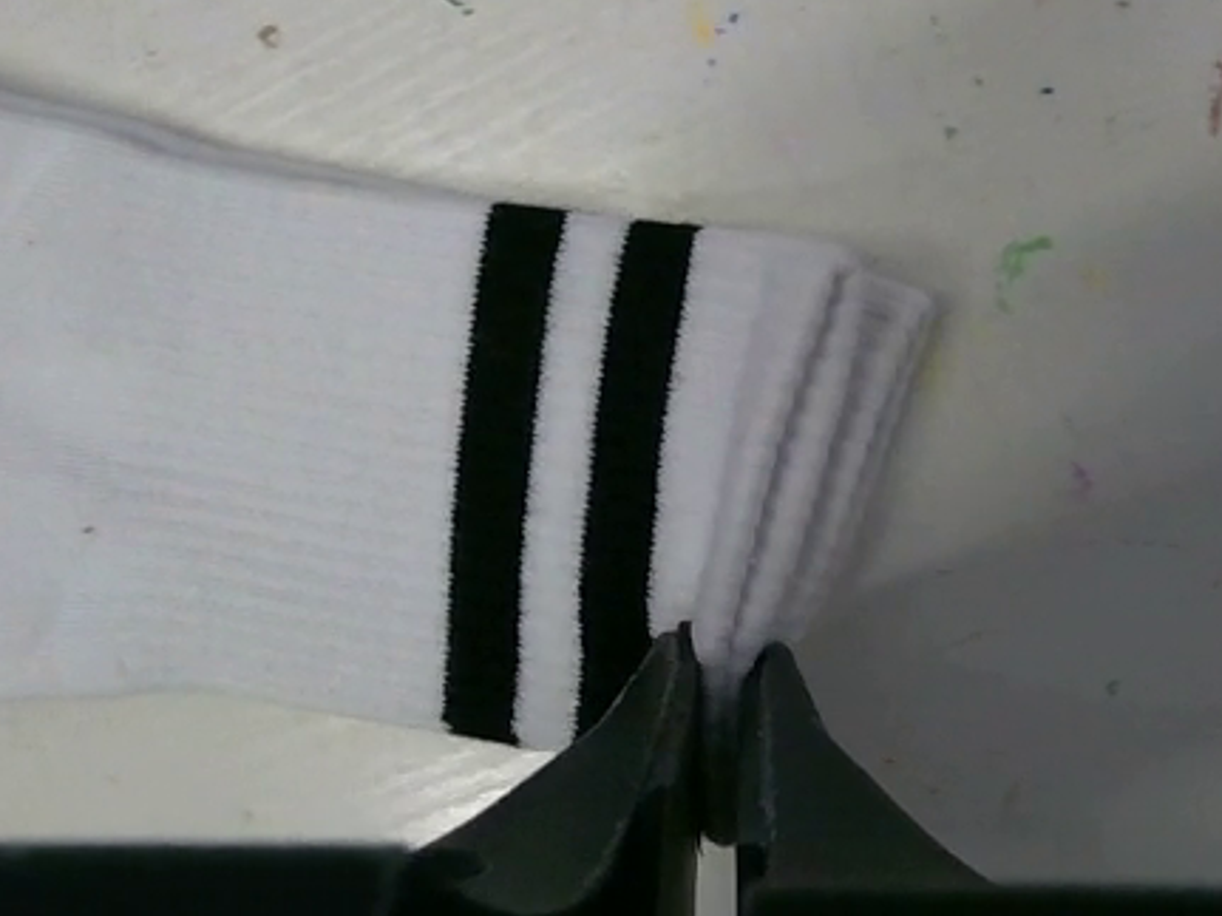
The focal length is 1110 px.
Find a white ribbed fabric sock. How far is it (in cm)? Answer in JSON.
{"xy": [276, 432], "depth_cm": 15.1}
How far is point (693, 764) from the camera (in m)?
0.099
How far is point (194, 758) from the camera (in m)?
0.165
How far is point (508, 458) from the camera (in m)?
0.148
